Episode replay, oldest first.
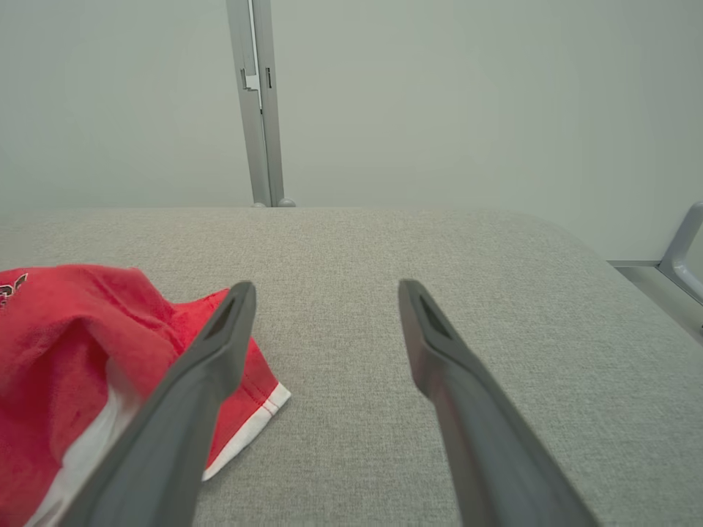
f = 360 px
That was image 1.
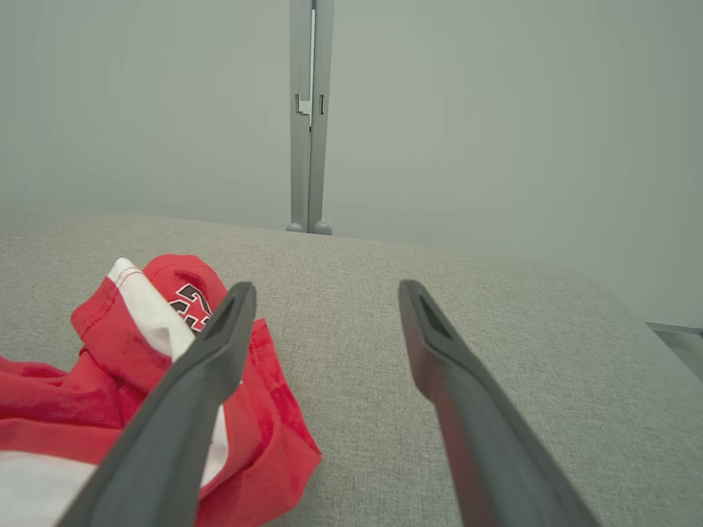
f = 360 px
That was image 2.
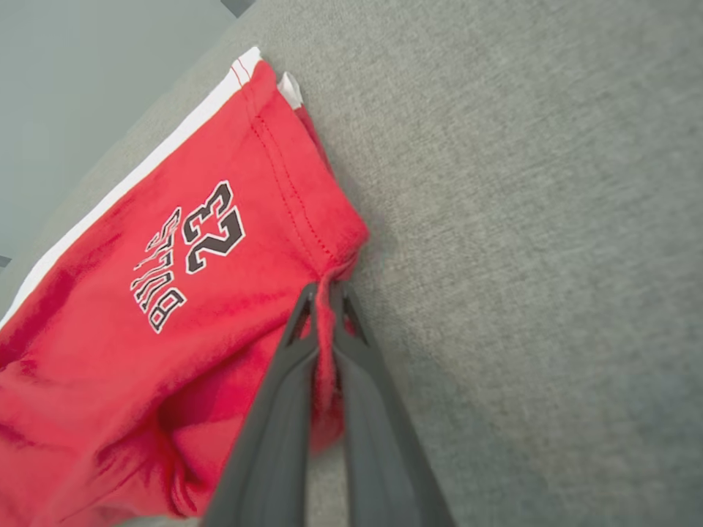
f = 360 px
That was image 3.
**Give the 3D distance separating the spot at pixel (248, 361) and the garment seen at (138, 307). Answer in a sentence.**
A string stretched from the spot at pixel (248, 361) to the garment seen at (138, 307) would measure 0.072 m.

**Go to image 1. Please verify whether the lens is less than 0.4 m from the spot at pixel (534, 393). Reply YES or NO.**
YES.

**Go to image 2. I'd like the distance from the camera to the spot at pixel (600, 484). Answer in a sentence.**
The distance from the camera to the spot at pixel (600, 484) is 0.213 m.

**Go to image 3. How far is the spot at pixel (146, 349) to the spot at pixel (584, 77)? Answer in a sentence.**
Between the spot at pixel (146, 349) and the spot at pixel (584, 77), the distance is 0.172 m.

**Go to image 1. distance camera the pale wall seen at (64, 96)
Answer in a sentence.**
The depth of the pale wall seen at (64, 96) is 0.613 m.

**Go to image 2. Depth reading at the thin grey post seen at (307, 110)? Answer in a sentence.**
The estimated depth of the thin grey post seen at (307, 110) from the camera is 0.659 m.

